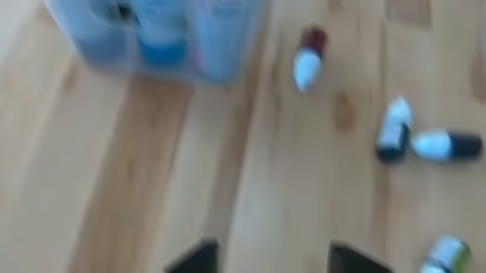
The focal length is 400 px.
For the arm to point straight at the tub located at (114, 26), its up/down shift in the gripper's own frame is seven centimetres up.
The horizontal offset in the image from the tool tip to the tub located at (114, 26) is nine centimetres to the left.
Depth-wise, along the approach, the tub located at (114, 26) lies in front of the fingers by fifteen centimetres.
